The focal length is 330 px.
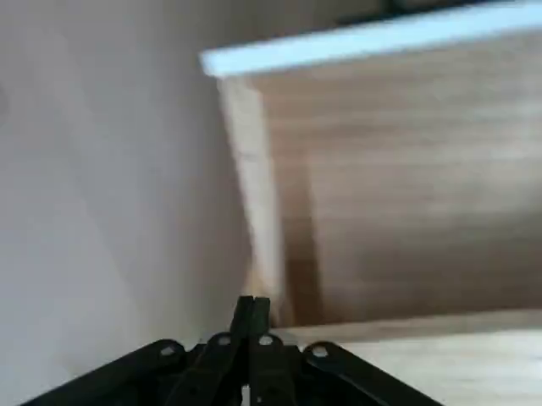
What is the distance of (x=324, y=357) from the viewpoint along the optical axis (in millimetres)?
100

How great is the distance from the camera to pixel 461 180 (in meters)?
0.211

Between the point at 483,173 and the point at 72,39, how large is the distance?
1.176 ft

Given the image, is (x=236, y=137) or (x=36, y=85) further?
(x=36, y=85)

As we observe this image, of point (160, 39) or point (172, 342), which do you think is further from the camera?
point (160, 39)

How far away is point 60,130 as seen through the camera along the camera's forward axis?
0.343 metres

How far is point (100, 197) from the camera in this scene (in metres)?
0.378

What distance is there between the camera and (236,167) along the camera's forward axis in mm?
350

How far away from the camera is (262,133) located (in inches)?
7.42

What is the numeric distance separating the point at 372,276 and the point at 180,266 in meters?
0.256

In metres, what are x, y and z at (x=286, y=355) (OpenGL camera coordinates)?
(0.004, -0.046, -0.102)

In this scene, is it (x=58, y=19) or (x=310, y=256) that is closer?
(x=310, y=256)

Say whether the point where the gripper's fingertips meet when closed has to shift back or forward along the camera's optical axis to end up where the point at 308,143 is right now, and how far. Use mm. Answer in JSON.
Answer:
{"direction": "forward", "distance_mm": 50}

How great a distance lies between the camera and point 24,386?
0.567 m

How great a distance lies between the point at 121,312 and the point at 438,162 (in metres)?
0.447

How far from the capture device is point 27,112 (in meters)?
0.337

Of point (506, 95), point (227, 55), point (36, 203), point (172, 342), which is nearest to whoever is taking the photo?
point (172, 342)

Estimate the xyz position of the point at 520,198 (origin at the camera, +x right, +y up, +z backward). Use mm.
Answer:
(163, 6, -214)

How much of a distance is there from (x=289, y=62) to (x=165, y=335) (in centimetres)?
46.0

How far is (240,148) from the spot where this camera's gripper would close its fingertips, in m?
0.081

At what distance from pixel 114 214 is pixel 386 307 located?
31.3 centimetres

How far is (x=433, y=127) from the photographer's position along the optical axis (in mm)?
196

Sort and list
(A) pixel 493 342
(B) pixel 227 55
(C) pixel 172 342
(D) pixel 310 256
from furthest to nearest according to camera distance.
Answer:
(D) pixel 310 256
(A) pixel 493 342
(B) pixel 227 55
(C) pixel 172 342

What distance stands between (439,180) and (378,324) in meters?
0.103

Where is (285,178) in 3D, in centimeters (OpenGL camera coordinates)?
(0.9, 2.0, -21.7)

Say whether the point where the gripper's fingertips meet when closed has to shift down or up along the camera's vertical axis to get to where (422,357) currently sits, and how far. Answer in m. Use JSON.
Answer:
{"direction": "down", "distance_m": 0.026}

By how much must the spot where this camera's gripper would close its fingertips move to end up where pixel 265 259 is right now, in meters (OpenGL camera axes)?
(0.004, 0.021, -0.036)
